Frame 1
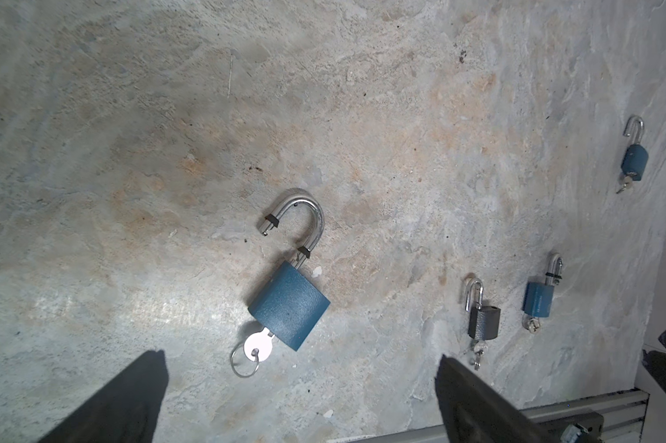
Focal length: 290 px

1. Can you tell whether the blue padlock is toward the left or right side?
Right
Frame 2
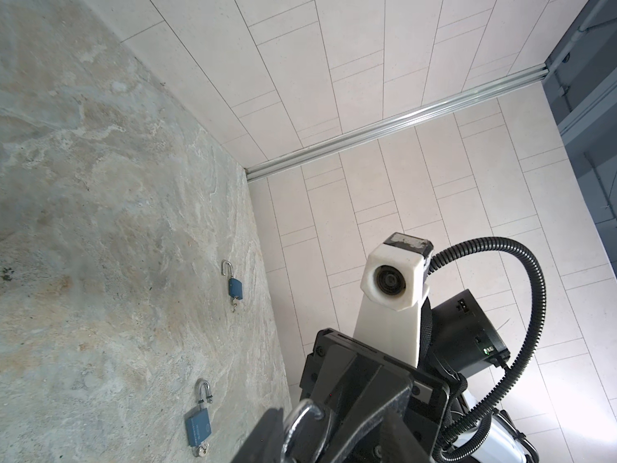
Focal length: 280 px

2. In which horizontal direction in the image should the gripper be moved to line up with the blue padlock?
Left
